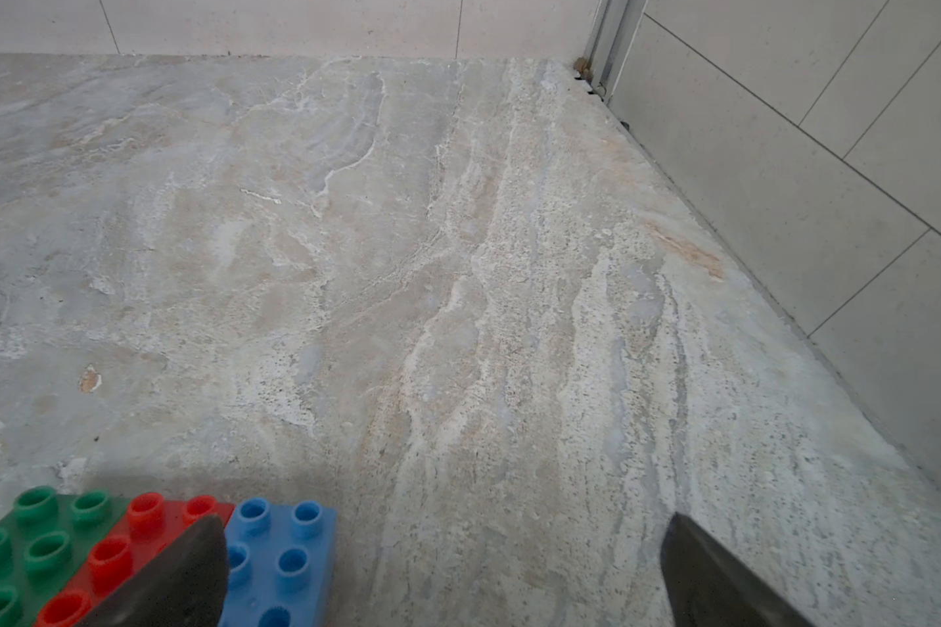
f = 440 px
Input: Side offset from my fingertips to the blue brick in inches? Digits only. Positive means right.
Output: -1.9
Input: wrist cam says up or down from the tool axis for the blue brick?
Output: down
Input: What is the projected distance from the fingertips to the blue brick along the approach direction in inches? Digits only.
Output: 0.9
